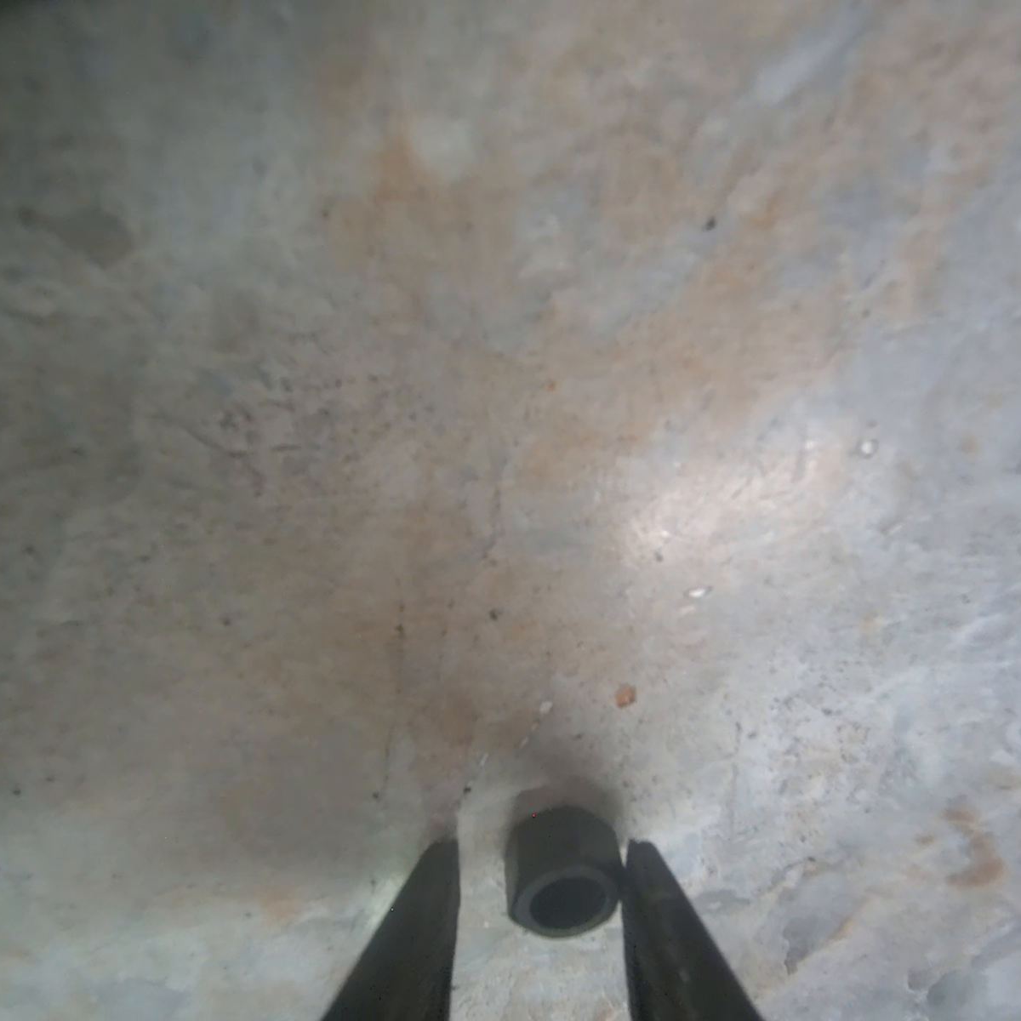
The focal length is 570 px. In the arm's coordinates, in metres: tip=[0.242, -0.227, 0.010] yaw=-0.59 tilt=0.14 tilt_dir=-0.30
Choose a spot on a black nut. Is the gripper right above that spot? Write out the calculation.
Black nut: pixel (563, 866)
Where the gripper would land: (534, 872)
Error right in the picture ≈ 0.004 m
Error up in the picture ≈ 0.008 m
Picture right, in the arm's axes = (cos(yaw), sin(yaw)) = (cos(-0.59), sin(-0.59)) = (0.831, -0.556)
Picture up, in the arm's axes = (-sin(yaw), cos(yaw)) = (0.556, 0.831)
Move = error right × picture right + error up × picture up = 0.004 × (0.831, -0.556) + 0.008 × (0.556, 0.831) = (0.008, 0.004) m
Target = tip + move = (0.242, -0.227) + (0.008, 0.004) = (0.250, -0.223) m
Length of the move = √(0.008² + 0.004²) = 0.009 m
Lined up (within 0.02 m)? 0.009 < 0.02, so yes
